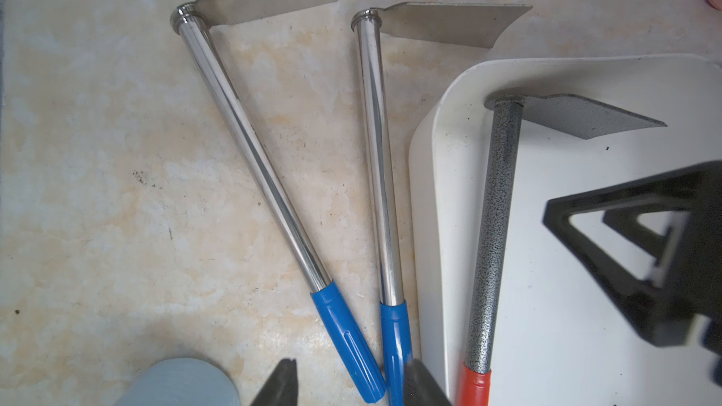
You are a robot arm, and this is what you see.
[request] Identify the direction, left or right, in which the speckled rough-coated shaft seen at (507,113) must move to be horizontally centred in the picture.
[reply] Left
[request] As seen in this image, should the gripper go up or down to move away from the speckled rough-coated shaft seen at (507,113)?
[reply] Down
